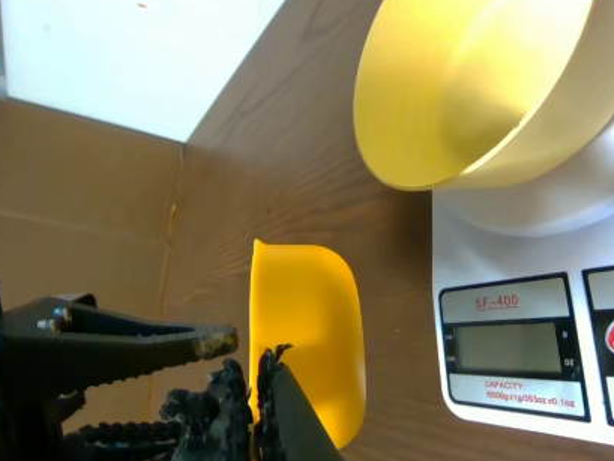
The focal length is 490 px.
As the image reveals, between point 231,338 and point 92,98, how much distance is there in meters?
0.814

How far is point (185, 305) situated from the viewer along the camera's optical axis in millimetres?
747

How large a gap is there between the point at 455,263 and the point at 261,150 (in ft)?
1.214

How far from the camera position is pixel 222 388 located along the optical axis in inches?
3.49

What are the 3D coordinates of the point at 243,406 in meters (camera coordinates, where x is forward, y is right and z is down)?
(0.082, -0.011, 0.030)

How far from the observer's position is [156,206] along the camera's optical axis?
0.925 metres

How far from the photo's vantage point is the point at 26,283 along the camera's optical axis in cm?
78.0

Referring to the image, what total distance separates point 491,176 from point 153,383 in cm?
77.3

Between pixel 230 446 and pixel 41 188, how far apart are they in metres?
0.898

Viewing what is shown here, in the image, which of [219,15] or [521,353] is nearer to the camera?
[521,353]

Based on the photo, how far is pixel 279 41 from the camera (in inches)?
24.00

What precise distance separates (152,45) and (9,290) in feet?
1.545

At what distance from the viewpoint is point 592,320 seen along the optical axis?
0.196 metres

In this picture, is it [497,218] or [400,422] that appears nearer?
[497,218]

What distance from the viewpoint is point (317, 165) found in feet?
1.482

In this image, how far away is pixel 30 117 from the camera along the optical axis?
844 mm

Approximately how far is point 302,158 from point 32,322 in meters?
0.365

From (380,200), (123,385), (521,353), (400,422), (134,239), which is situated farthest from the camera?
(134,239)

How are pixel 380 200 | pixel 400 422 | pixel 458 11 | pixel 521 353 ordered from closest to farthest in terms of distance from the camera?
pixel 521 353 < pixel 458 11 < pixel 400 422 < pixel 380 200

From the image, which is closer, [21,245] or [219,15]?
[219,15]

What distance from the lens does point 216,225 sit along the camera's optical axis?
26.96 inches

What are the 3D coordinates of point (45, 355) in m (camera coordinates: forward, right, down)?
(0.128, -0.073, 0.035)

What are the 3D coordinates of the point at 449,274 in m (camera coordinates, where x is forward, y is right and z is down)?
(0.258, 0.071, 0.022)
